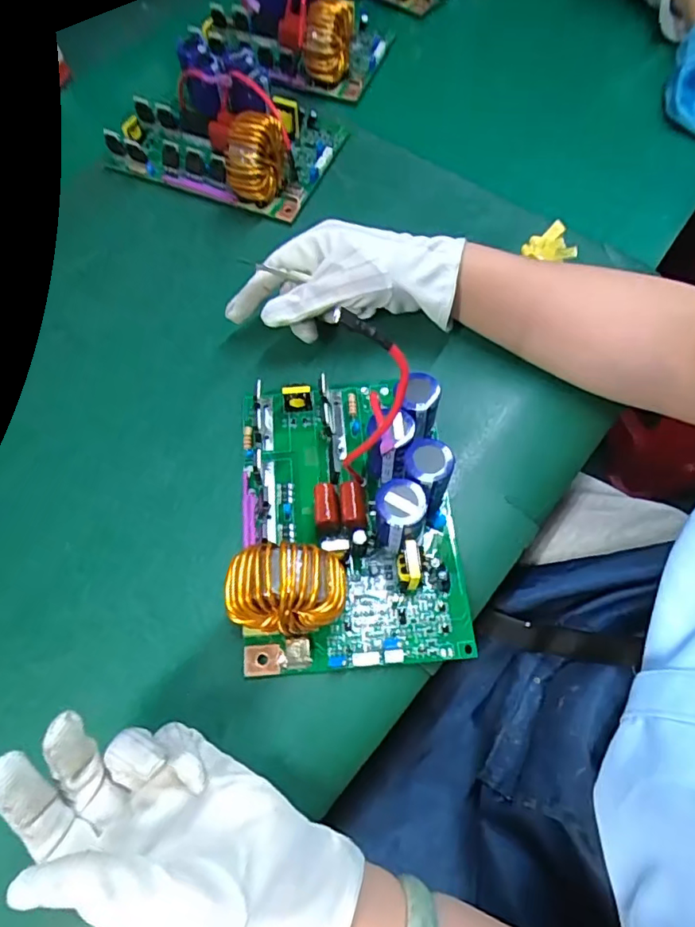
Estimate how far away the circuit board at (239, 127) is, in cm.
49.3
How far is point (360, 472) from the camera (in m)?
0.298
